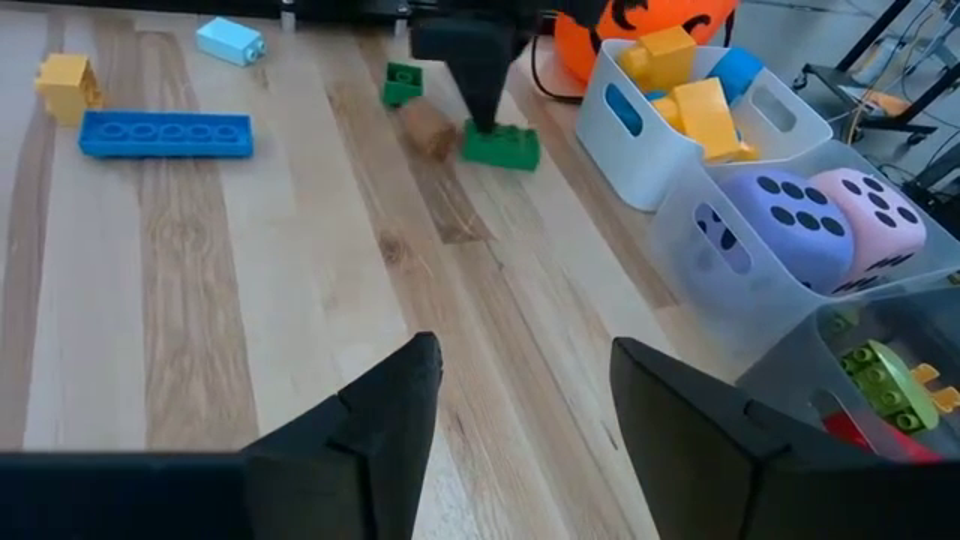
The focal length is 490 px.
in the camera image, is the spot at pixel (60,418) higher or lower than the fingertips lower
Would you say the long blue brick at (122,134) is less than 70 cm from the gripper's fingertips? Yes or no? yes
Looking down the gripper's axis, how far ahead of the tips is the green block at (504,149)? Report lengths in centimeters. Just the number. 31.0
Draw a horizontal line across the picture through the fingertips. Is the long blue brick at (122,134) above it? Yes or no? yes
